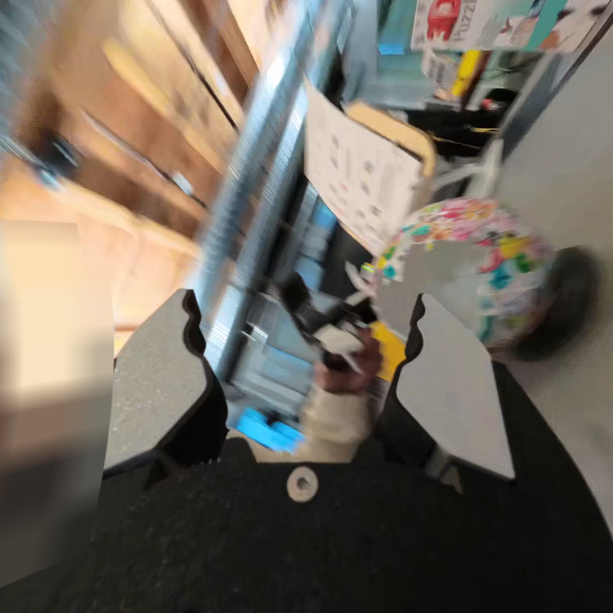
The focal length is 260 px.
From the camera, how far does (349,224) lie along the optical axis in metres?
0.76

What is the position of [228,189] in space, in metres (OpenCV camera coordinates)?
(-0.955, -1.431, 3.145)

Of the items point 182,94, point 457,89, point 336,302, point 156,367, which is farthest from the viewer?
point 336,302

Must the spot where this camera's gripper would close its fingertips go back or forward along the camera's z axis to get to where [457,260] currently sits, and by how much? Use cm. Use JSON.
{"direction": "forward", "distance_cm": 2.1}

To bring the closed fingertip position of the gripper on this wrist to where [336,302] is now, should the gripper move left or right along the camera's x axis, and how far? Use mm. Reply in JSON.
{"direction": "right", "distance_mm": 491}

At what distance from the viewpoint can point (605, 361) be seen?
0.13m

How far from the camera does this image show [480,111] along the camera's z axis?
3.760ft

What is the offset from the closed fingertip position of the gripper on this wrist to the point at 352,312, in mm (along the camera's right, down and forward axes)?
(65, 19, 221)

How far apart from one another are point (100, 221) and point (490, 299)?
3218mm

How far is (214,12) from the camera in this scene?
8.996 feet

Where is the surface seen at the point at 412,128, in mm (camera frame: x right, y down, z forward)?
(184, -307, 445)

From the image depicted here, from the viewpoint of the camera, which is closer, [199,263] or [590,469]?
[590,469]

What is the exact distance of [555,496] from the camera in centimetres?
5.1

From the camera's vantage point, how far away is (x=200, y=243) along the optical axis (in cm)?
311.7

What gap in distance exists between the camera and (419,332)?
94 mm

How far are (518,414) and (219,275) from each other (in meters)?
3.53

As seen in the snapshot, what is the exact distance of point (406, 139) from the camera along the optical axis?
1.516 ft

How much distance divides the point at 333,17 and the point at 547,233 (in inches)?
224.30

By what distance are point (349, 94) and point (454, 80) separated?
9.527 ft

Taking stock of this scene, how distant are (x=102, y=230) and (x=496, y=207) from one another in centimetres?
322.5

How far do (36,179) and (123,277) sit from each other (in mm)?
1553

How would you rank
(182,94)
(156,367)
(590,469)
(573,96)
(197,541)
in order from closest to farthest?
(197,541)
(156,367)
(590,469)
(573,96)
(182,94)

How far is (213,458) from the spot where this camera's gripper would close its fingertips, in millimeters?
268

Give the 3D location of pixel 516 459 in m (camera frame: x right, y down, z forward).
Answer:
(0.047, 0.034, 0.057)

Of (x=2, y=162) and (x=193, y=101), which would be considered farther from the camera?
(x=193, y=101)

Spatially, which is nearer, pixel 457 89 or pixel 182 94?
pixel 457 89

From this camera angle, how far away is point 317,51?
3.94 m
